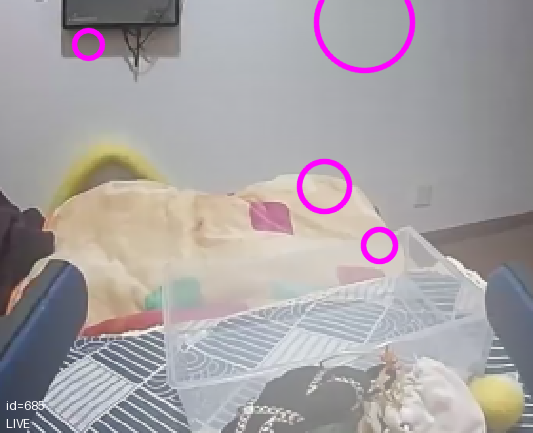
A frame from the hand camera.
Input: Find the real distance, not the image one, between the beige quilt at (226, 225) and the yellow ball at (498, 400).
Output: 26.1 inches
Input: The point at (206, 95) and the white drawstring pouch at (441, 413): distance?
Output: 58.7 inches
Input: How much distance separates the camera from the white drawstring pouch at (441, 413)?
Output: 11.3 inches
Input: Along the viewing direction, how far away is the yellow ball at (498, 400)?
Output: 12.1 inches
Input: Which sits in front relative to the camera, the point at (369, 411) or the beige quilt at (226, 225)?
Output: The point at (369, 411)
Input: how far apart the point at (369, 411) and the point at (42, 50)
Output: 61.0 inches
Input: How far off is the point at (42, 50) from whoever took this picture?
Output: 56.2 inches
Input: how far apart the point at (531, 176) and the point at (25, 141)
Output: 90.7 inches
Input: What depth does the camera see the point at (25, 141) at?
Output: 59.7 inches
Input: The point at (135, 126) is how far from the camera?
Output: 63.2 inches
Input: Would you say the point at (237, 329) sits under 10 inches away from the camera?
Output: No
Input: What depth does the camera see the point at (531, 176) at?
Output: 86.8 inches
